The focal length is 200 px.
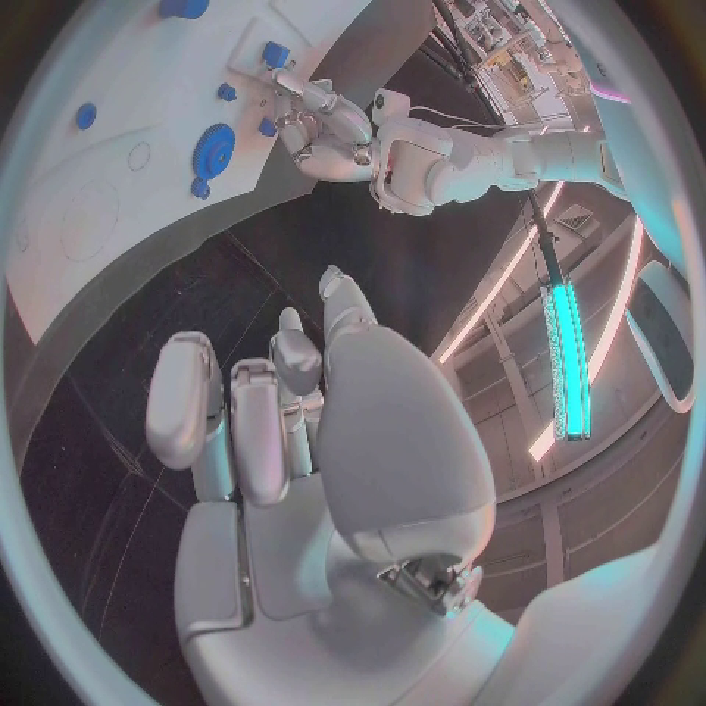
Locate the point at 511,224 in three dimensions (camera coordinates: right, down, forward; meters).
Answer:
(1.204, -0.750, 1.045)

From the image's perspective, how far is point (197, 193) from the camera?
17.9cm

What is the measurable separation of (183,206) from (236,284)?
1.819 feet

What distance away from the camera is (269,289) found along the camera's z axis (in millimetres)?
789

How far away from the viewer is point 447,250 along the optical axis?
1.09m

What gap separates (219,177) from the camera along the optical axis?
0.21 m

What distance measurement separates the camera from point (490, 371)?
2.37m

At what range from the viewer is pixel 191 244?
256 mm

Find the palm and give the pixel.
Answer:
(346, 441)

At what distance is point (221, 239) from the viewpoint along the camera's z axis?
632 millimetres

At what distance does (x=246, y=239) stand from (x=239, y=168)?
55.3cm

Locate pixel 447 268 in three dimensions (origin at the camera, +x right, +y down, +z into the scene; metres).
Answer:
(0.653, -0.432, 1.144)

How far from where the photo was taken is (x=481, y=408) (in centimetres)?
237.5
